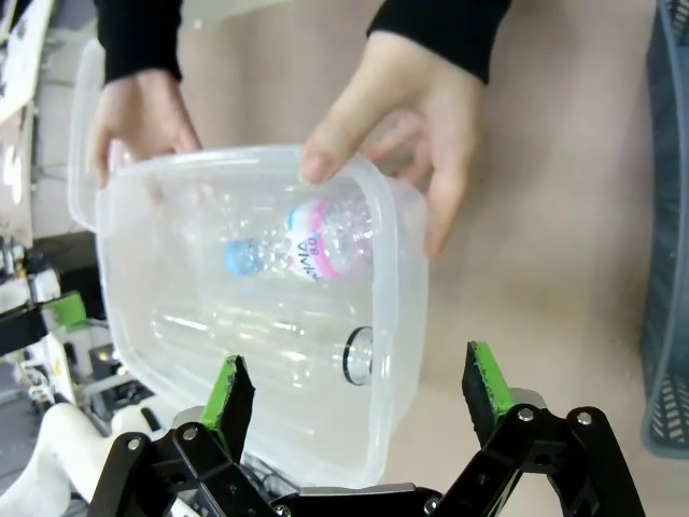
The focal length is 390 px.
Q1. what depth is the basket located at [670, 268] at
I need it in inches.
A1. I'd say 7.0in.

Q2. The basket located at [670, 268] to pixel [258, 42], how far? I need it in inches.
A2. The distance is about 19.4in.

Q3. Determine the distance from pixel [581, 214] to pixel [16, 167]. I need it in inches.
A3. They're about 72.7in apart.

